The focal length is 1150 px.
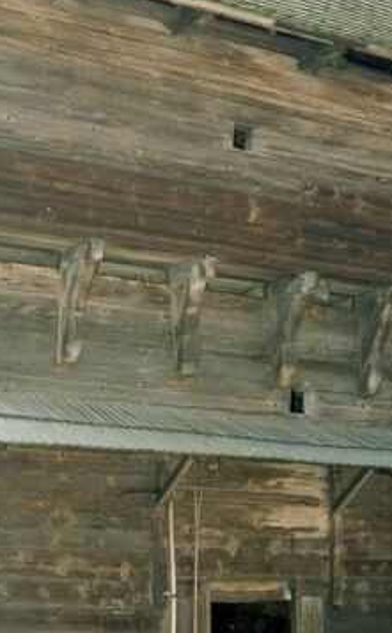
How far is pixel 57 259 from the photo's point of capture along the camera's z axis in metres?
12.3

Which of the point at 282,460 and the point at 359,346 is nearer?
the point at 282,460

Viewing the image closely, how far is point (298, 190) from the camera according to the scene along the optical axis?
13.6 metres

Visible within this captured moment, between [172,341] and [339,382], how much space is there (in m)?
2.40

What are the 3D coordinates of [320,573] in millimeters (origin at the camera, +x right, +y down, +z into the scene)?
(1488, 3081, 13660)

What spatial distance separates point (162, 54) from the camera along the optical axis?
42.9ft

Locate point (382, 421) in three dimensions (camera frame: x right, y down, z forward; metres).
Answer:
(2.32, 1.31, 14.35)

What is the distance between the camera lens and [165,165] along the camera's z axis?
12695mm

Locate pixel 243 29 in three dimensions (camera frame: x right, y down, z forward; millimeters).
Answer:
(548, -3308, 13519)

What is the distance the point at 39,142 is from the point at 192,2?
2.20 metres

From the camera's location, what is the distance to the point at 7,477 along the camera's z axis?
38.7 ft

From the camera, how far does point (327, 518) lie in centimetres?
1383

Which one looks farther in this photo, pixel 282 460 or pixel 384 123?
pixel 384 123

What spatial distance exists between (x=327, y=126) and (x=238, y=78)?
4.21 feet

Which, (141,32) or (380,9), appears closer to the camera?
(141,32)

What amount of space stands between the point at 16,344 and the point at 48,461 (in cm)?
129

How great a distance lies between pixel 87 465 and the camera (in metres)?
12.3

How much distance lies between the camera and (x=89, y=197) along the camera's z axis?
39.7 feet

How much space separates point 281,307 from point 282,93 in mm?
2563

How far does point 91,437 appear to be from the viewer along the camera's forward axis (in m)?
10.9

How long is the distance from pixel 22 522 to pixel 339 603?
165 inches
